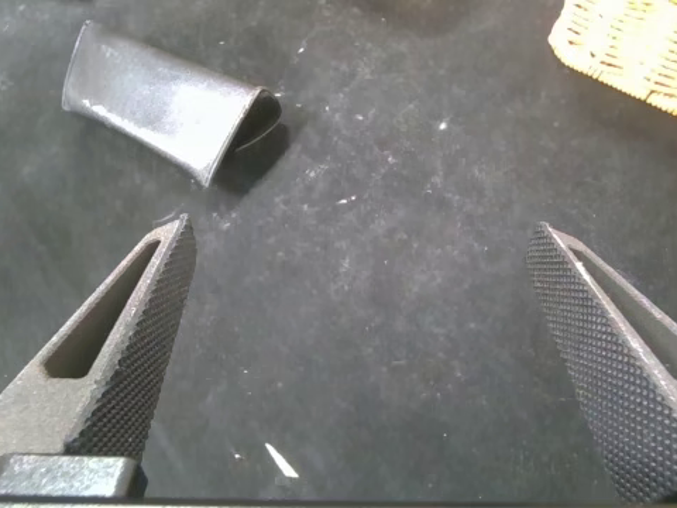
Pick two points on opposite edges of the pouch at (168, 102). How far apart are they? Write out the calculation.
Real size: about 6.1 cm
Endpoints: (152, 146), (184, 61)
Apparent size = sqrt((184 - 152)^2 + (146 - 61)^2) = 91 px
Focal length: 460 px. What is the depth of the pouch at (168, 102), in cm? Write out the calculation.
Distance = focal length * real size / apparent size = 460 * 6.1 / 91 = 30.8 cm
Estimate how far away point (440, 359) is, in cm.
22.9
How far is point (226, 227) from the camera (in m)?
0.291
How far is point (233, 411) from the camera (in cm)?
24.9
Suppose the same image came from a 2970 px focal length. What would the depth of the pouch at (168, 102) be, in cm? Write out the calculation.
Distance = focal length * real size / apparent size = 2970 * 6.1 / 91 = 199.1 cm
